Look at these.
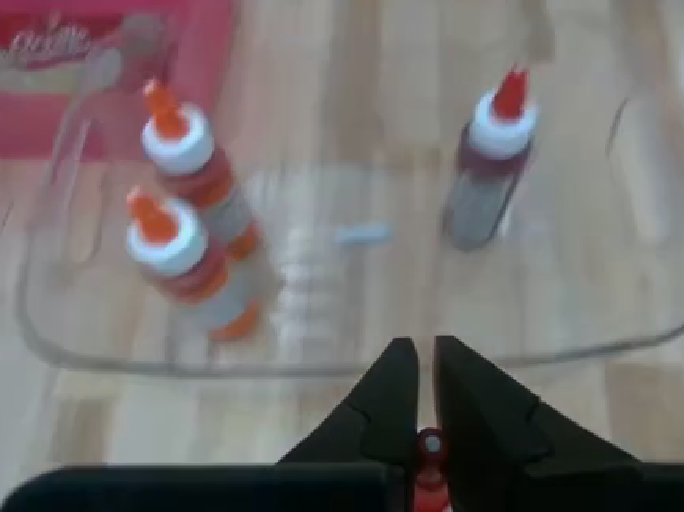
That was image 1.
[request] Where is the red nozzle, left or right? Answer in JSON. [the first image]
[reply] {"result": "right"}
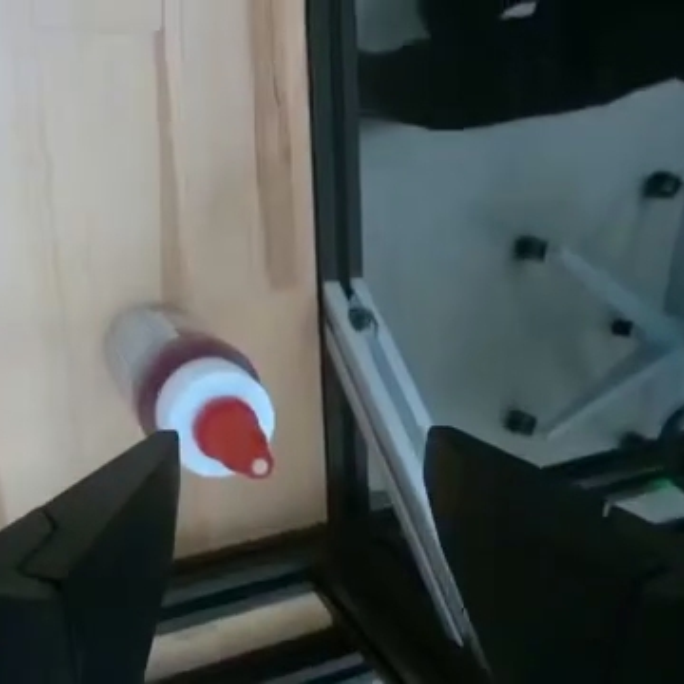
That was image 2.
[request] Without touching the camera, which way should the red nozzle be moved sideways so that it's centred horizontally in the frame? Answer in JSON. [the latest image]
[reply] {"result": "right"}
